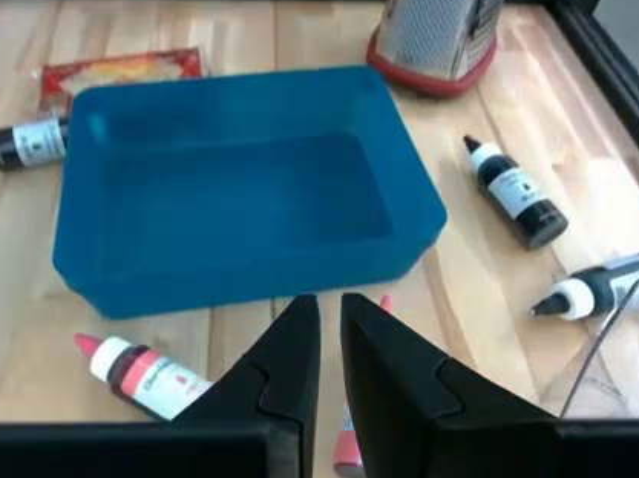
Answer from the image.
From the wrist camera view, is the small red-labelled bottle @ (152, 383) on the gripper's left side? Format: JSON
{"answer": true}
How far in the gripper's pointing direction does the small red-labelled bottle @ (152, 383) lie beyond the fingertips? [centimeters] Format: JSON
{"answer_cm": 14.4}
